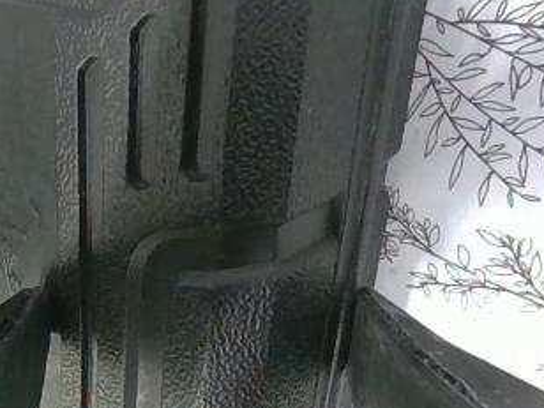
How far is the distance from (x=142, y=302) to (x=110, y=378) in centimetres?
2.2

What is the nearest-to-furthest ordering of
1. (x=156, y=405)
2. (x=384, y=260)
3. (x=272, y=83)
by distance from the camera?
1. (x=272, y=83)
2. (x=156, y=405)
3. (x=384, y=260)

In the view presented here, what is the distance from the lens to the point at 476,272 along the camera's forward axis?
0.160 metres

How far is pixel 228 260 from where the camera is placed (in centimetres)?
11.3

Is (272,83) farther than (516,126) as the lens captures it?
No

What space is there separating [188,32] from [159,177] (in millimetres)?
25

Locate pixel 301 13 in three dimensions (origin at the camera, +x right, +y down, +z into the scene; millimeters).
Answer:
(4, -27, 99)

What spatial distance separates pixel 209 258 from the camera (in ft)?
0.373

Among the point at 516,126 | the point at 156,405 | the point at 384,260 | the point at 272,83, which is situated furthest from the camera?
the point at 384,260

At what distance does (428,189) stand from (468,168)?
0.034 ft

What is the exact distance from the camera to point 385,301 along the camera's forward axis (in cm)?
13.4

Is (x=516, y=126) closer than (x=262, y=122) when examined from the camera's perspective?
No

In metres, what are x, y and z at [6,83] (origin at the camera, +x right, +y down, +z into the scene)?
(-0.051, -0.023, 0.129)

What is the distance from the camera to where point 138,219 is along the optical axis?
11.8cm

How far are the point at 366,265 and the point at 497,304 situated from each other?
36mm

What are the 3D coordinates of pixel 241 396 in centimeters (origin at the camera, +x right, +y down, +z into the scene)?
(-0.6, 3.4, 12.2)

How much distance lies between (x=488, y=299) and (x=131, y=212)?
86 millimetres

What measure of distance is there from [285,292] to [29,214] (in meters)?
0.056

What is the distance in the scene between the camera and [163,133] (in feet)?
0.362

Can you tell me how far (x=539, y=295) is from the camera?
6.09 inches

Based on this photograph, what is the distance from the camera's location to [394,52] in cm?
11.9

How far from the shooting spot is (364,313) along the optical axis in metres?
0.132

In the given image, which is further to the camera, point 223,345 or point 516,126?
point 516,126
